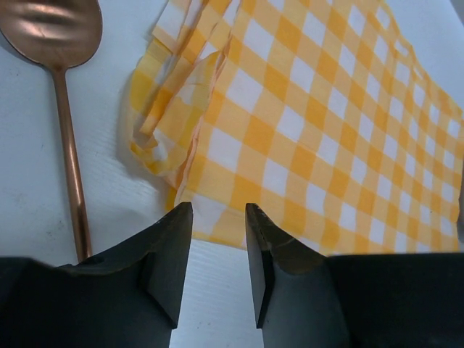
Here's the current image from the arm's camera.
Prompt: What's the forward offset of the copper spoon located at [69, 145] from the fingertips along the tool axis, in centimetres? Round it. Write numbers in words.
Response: Three centimetres.

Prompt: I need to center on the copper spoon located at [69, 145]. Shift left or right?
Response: Left.

